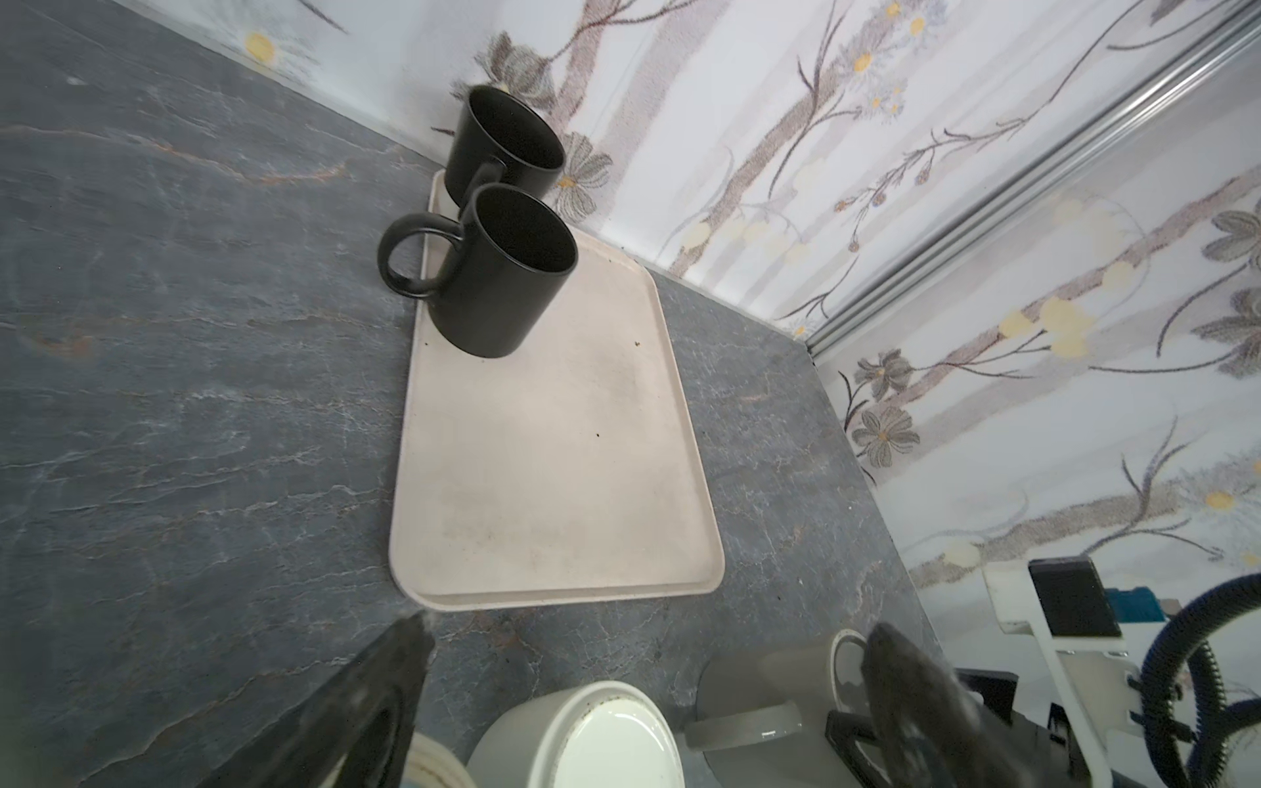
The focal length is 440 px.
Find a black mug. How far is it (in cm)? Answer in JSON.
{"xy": [509, 264], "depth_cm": 28.6}
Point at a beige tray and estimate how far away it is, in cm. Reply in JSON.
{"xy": [553, 494], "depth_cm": 33.0}
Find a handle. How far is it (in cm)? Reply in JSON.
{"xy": [418, 222], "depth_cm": 27.8}
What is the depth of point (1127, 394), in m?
0.566
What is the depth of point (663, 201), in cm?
59.0
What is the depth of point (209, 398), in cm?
23.2
